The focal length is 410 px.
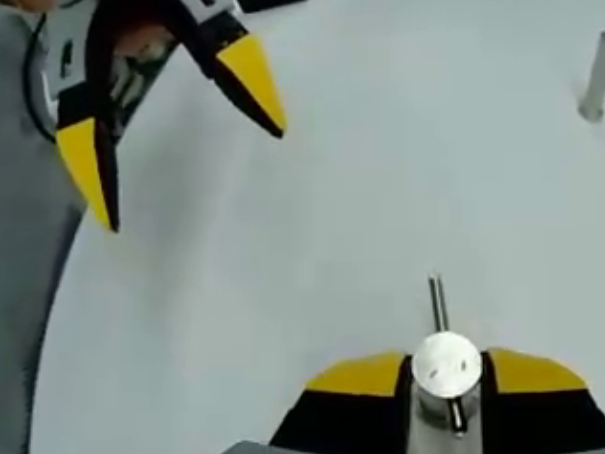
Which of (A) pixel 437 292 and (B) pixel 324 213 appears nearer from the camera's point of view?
(A) pixel 437 292

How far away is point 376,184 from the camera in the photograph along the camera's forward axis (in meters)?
0.226

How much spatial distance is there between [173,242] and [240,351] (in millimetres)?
86

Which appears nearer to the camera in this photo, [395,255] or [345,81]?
[395,255]

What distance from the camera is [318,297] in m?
0.196

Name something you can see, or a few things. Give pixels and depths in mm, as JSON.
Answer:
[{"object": "cotter pin", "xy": [435, 297], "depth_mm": 175}]

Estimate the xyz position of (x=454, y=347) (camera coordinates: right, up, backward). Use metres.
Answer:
(0.043, -0.037, -0.113)

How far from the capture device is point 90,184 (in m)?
0.145

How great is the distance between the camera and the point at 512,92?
9.57 inches

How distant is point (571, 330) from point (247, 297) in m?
0.156

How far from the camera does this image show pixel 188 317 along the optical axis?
0.685 ft

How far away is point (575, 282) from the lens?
0.159 meters

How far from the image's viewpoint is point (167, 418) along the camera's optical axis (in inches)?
7.06

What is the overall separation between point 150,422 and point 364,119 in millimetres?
225

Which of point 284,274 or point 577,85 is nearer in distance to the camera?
point 284,274

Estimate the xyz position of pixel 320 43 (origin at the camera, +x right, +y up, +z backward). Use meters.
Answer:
(0.009, 0.162, -0.337)

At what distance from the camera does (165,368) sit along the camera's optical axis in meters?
0.195

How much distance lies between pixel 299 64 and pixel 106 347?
25.8 cm
